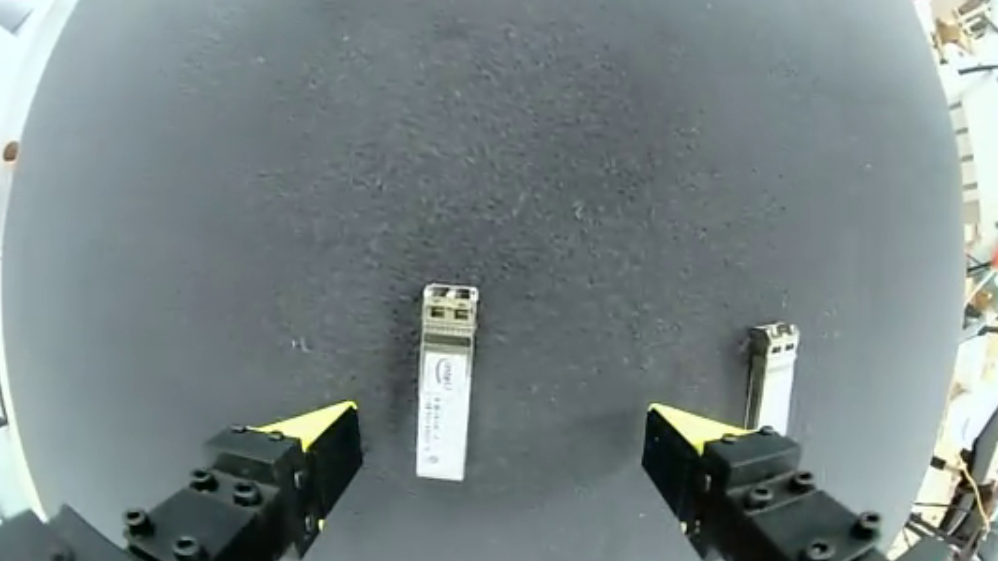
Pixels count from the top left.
<question>Find the true width of the optical module. Use inches.</question>
<answer>I'd estimate 0.5 inches.</answer>
<question>So how far away from us is the optical module in this picture, in inches?</question>
<answer>It's 3.9 inches away.</answer>
